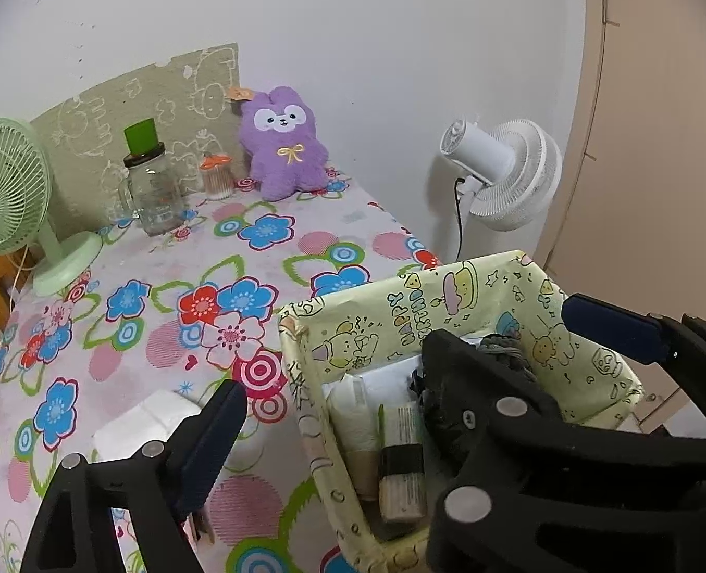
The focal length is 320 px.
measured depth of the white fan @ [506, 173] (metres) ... 0.628
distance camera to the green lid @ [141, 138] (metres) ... 0.367
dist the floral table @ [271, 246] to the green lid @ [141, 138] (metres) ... 0.273
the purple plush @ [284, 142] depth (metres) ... 0.483
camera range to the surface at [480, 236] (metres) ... 1.062
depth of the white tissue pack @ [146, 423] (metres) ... 0.174
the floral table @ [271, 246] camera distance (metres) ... 0.413
